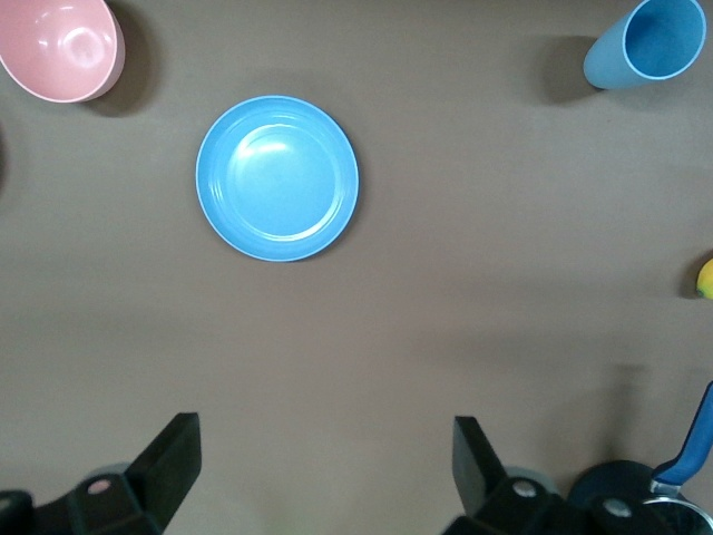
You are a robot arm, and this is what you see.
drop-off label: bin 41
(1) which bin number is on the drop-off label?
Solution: The label says bin 41.
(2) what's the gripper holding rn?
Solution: Nothing that I can see, the space between the black jaws is empty.
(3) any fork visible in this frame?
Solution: No, there's no fork in view.
(4) Depth estimate for the blue plate at pixel [277, 180], please. Answer in a sentence.
Solution: The camera is 541 mm from the blue plate at pixel [277, 180].
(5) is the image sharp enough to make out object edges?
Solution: Yes, the object edges look reasonably clear.
(6) The surface at [133, 351] is how far from the camera? Tell me briefly.
Solution: Approximately 599 mm.
